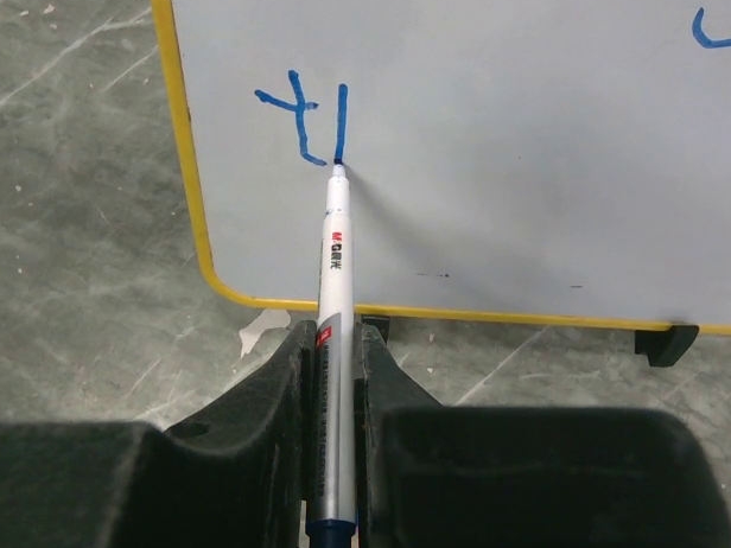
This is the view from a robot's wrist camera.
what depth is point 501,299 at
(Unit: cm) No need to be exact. It's 25 centimetres away.
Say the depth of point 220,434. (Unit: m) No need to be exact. The depth is 0.07 metres.
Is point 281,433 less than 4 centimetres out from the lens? no
